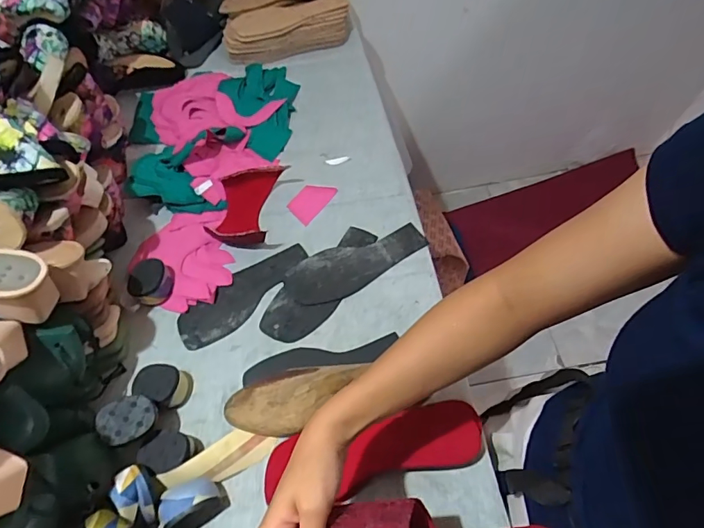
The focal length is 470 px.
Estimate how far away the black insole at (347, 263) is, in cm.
67.4
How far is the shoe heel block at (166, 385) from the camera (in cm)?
59.2
